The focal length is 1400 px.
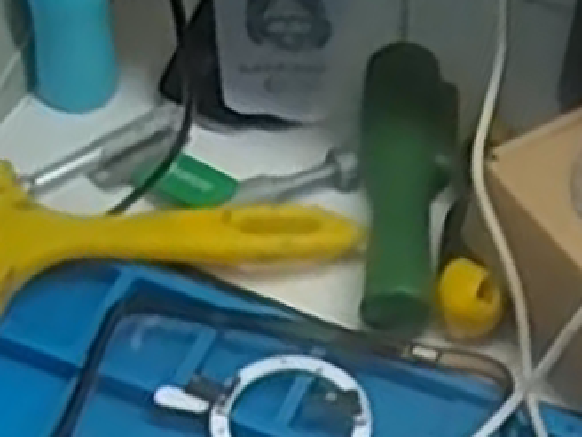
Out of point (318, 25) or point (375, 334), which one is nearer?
point (375, 334)

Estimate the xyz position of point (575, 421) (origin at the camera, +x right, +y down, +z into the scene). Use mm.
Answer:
(102, 73, 503)

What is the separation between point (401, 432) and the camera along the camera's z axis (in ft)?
1.616

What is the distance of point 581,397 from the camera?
50.3 cm

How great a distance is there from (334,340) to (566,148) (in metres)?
0.113

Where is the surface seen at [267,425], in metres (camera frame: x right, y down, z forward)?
(-0.008, 0.072, 0.496)

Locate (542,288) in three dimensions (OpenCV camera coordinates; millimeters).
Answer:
(88, 25, 490)

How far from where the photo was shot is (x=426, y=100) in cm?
58.8

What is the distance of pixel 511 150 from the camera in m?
0.504

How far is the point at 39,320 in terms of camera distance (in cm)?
53.1

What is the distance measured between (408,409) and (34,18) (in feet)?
0.776

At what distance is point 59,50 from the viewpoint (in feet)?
1.988

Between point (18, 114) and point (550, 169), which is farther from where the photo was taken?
point (18, 114)

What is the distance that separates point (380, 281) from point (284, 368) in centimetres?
5.2

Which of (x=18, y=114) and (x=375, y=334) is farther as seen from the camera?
(x=18, y=114)

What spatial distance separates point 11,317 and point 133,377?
0.056 m

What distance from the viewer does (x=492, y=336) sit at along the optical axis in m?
0.535

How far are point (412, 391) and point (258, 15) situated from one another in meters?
0.231

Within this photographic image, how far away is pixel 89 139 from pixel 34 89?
0.152ft

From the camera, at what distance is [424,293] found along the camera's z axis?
538mm

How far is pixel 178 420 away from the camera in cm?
49.6
